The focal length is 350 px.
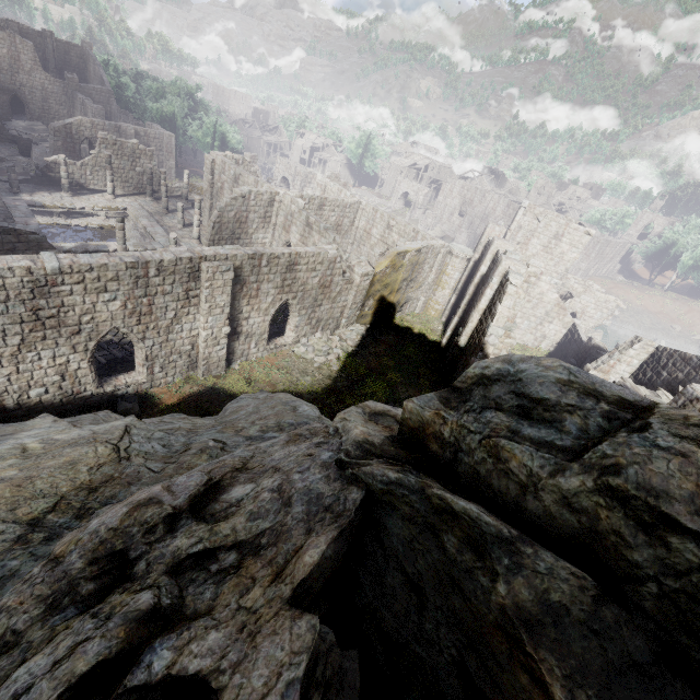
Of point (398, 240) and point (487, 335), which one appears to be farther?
point (398, 240)

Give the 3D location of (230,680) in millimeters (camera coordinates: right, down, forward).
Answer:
(-537, 1483, 1568)

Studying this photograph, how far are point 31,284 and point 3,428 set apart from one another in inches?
343

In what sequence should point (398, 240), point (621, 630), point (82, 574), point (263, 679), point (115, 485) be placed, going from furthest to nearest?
point (398, 240) → point (115, 485) → point (82, 574) → point (621, 630) → point (263, 679)

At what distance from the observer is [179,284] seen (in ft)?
47.7

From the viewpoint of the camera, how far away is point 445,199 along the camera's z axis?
6894 centimetres

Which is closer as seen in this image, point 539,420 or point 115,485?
point 539,420

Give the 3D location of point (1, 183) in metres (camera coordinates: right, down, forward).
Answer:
(-29.77, -14.25, 29.91)

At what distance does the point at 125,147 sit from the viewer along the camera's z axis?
113ft

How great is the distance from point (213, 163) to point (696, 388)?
116 feet

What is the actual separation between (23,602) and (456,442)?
2778mm

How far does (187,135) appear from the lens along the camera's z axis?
57250mm

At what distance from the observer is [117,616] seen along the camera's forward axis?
1825mm

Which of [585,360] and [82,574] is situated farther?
[585,360]

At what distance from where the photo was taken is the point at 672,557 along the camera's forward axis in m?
1.72

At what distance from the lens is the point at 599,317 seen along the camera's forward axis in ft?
107

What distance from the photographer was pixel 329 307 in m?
22.4

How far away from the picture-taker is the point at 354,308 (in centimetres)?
2397

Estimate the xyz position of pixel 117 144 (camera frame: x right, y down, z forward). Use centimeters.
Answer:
(-2254, -1989, 3394)

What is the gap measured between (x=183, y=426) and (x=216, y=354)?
12876 millimetres

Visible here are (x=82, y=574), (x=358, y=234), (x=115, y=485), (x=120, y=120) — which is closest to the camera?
(x=82, y=574)

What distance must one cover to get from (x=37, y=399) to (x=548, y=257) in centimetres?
3601

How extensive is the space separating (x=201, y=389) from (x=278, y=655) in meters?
17.2
